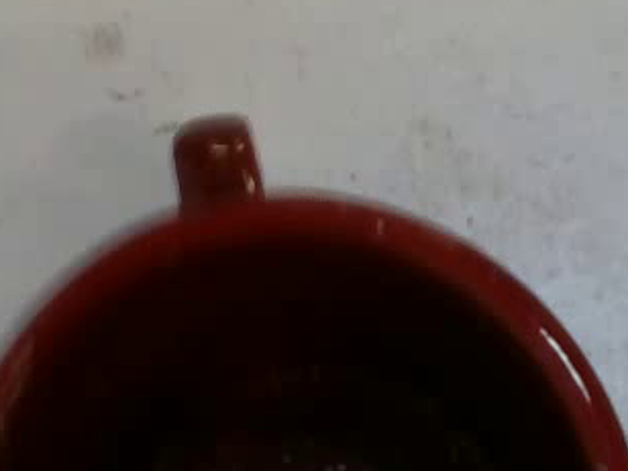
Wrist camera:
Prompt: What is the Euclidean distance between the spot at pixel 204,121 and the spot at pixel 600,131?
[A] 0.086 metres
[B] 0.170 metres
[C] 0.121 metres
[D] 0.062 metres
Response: [A] 0.086 metres

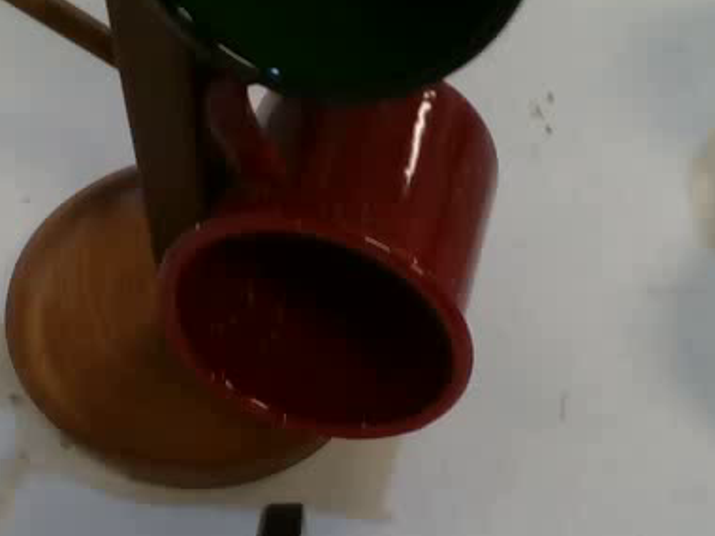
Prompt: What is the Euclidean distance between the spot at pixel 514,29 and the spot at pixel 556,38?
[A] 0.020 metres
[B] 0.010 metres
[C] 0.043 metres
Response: [A] 0.020 metres

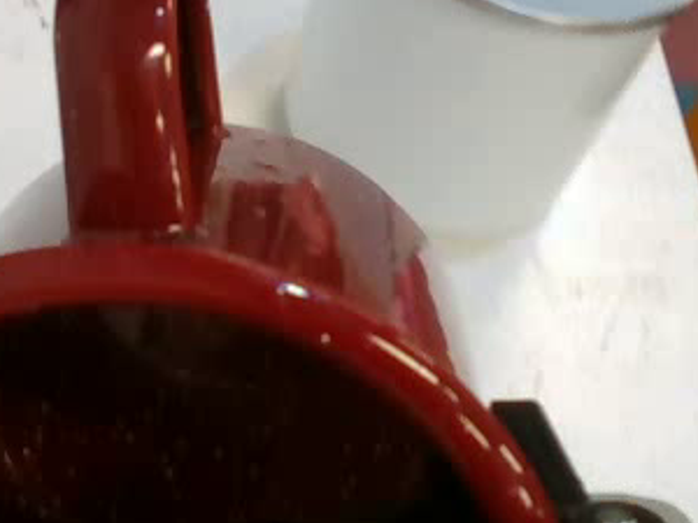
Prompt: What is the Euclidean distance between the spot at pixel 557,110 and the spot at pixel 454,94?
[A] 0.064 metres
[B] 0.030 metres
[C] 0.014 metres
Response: [B] 0.030 metres

